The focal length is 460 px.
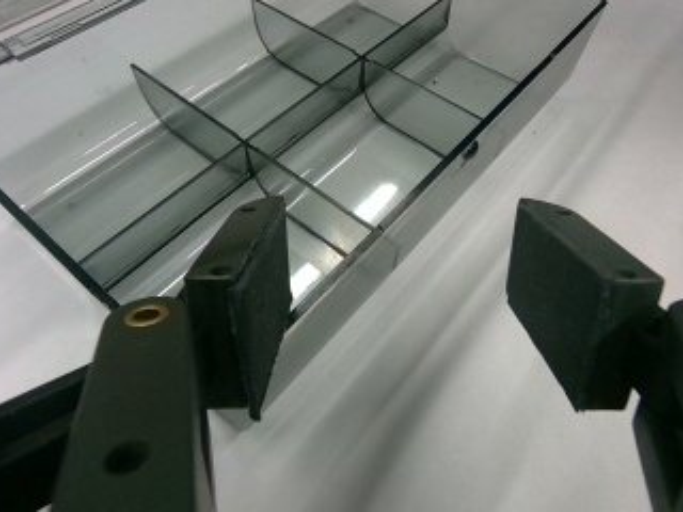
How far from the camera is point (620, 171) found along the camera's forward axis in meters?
0.175

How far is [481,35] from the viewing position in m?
0.222

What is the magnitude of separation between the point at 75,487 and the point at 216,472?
0.087 meters

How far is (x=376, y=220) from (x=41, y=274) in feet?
0.364

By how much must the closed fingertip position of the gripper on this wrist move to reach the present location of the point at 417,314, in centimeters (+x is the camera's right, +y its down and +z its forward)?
(0.8, 1.6, 3.4)

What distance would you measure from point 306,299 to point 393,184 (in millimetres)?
90

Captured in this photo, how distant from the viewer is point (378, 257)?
0.119 meters

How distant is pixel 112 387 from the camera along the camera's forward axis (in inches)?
2.10

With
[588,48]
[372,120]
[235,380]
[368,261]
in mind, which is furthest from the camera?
[588,48]

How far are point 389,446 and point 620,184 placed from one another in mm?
131

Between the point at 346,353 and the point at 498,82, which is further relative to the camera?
the point at 498,82

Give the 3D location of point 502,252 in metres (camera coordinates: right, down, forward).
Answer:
(0.055, -0.001, 0.156)

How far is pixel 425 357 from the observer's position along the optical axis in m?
0.137

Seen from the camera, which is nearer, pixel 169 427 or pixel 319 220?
pixel 169 427

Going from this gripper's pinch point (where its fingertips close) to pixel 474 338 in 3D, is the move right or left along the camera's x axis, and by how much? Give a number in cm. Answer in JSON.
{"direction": "right", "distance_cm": 2.5}

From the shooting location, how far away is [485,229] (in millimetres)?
161

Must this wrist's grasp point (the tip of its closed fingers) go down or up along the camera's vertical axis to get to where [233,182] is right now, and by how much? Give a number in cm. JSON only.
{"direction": "up", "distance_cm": 2.7}

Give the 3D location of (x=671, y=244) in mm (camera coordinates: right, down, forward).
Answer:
(116, -4, 156)

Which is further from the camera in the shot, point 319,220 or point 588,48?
point 588,48

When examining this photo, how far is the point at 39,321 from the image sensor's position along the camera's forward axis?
0.146 metres

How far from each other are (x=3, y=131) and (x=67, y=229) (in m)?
0.062

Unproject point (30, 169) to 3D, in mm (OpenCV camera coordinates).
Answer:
(-114, -32, 177)

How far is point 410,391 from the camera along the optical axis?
0.131 metres

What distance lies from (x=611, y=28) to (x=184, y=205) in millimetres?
225

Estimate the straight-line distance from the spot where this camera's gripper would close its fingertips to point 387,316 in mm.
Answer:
37

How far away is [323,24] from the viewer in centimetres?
22.9

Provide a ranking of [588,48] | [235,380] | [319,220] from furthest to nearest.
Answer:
[588,48], [319,220], [235,380]
